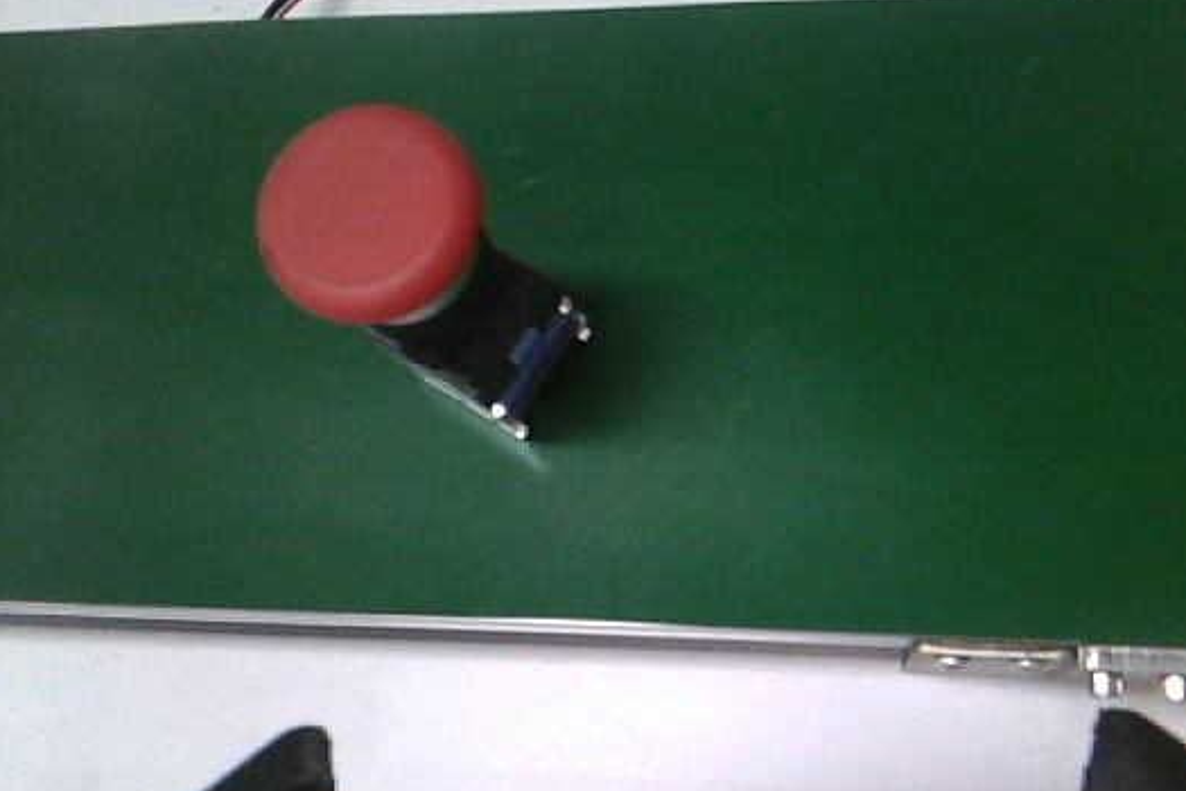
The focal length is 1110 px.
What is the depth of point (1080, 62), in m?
0.252
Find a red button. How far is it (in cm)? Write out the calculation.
Pixel: (369, 209)
Opposite edges: (258, 213), (482, 213)
Apparent span = 482 - 258 = 224 px
Physical span ~ 3.5 cm
Distance from the camera = focal length * physical span / apparent span = 1110 * 3.5 / 224 = 17.3 cm
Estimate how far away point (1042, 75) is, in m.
0.253
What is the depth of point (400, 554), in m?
0.249
